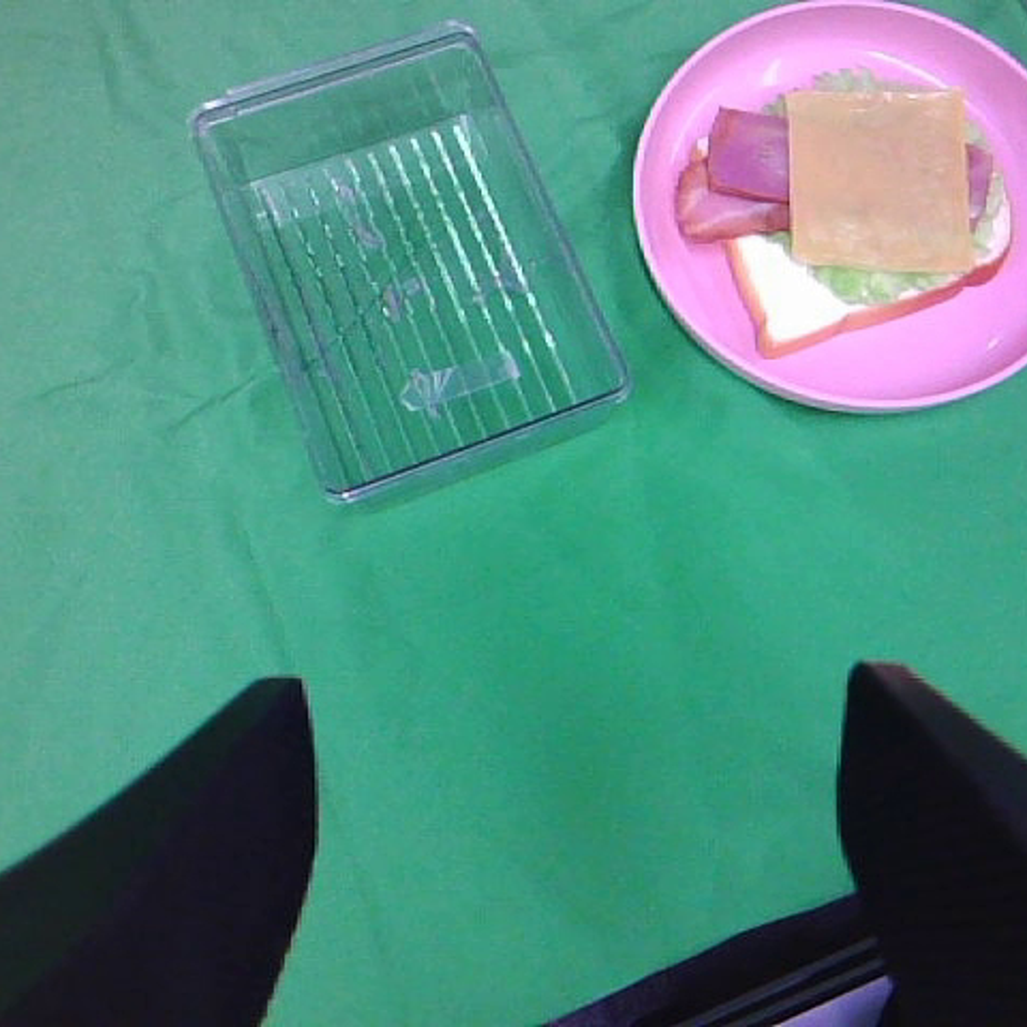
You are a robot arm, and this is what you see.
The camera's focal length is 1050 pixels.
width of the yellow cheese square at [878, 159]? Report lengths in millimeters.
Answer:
Just about 81 millimeters.
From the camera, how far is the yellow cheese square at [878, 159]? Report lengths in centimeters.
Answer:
About 48.2 centimeters from the camera.
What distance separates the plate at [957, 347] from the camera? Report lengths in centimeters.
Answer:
It's 48.8 centimeters away.
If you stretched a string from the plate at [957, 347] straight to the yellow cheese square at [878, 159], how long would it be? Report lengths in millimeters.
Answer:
Somewhere around 93 millimeters.
